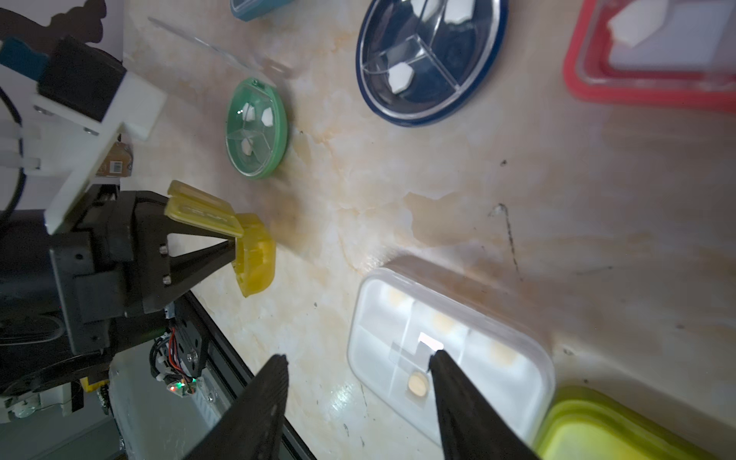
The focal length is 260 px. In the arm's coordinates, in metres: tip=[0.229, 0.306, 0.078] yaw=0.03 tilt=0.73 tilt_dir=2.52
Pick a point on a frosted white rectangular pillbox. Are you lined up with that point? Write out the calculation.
Frosted white rectangular pillbox: at (477, 318)
Spot straight below the gripper: (416, 323)
Offset right in the image ≈ 0.028 m
Offset up in the image ≈ 0.007 m
Image right, in the arm's axes = (cos(yaw), sin(yaw)) = (cos(0.03), sin(0.03)) = (1.000, 0.030)
Image up, in the arm's axes = (-sin(yaw), cos(yaw)) = (-0.030, 1.000)
Move = offset right × image right + offset up × image up = 0.028 × (1.000, 0.030) + 0.007 × (-0.030, 1.000) = (0.028, 0.008) m
New position = tip + move = (0.229, 0.306) + (0.028, 0.008) = (0.257, 0.314) m
Distance to move = √(0.028² + 0.008²) = 0.029 m
Lined up (within 0.02 m)? 0.029 ≥ 0.02, so no
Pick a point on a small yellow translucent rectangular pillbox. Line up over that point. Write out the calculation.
Small yellow translucent rectangular pillbox: at (257, 259)
Spot straight below the gripper: (416, 323)
Offset right in the image ≈ -0.117 m
Offset up in the image ≈ 0.021 m
Image right, in the arm's axes = (cos(yaw), sin(yaw)) = (cos(0.03), sin(0.03)) = (1.000, 0.030)
Image up, in the arm's axes = (-sin(yaw), cos(yaw)) = (-0.030, 1.000)
Move = offset right × image right + offset up × image up = -0.117 × (1.000, 0.030) + 0.021 × (-0.030, 1.000) = (-0.118, 0.017) m
New position = tip + move = (0.229, 0.306) + (-0.118, 0.017) = (0.111, 0.323) m
Distance to move = √((-0.118)² + 0.017²) = 0.119 m
Lined up before the move (within 0.02 m)? 0.119 ≥ 0.02, so no
